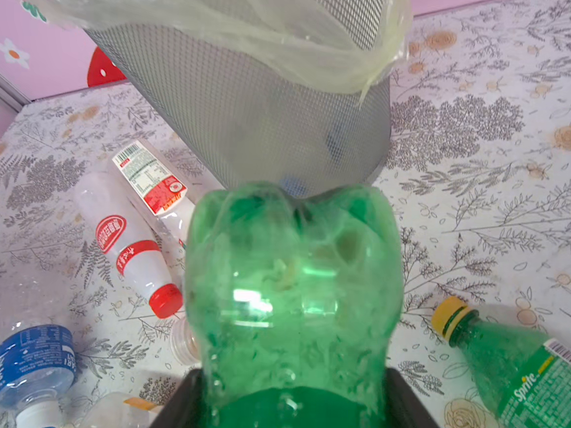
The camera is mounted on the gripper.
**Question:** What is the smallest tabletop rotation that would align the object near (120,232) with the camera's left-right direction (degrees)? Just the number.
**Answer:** 51

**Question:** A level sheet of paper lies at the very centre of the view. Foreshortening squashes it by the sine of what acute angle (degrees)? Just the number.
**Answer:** 53

